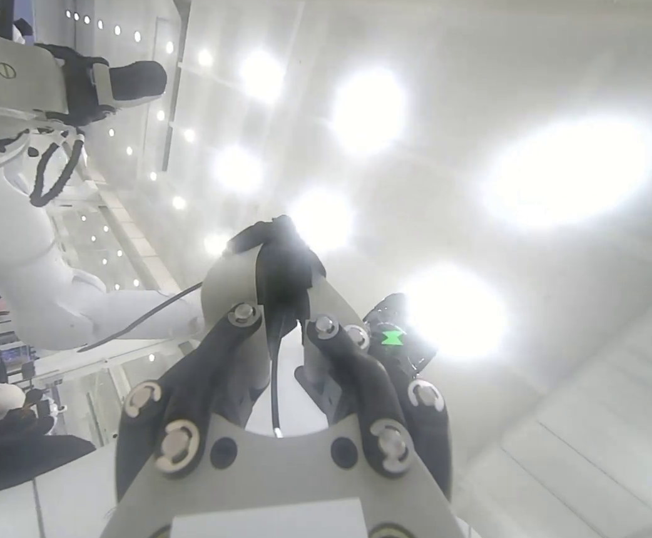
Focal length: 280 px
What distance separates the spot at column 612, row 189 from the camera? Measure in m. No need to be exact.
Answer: 3.27 metres.
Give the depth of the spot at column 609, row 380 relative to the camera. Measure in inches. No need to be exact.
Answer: 158 inches.
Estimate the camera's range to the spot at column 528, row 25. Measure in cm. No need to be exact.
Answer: 314 centimetres.
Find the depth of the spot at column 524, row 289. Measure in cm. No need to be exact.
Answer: 382 centimetres.
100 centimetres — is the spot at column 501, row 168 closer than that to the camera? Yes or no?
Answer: No.
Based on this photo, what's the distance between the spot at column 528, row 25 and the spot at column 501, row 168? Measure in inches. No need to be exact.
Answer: 58 inches.
